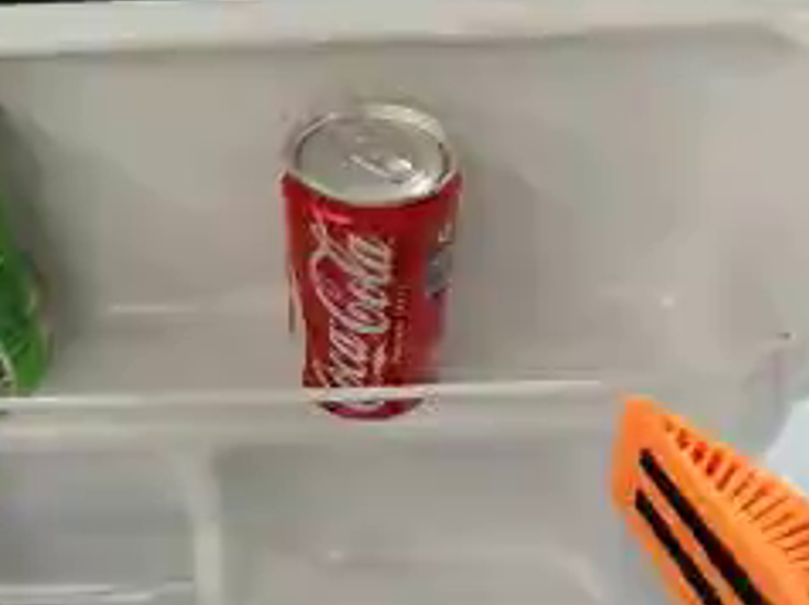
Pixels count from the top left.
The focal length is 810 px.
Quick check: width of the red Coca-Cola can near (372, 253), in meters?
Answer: 0.051
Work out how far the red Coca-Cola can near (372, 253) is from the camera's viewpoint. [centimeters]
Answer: 24.4
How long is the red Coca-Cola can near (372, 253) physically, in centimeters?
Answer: 9.6
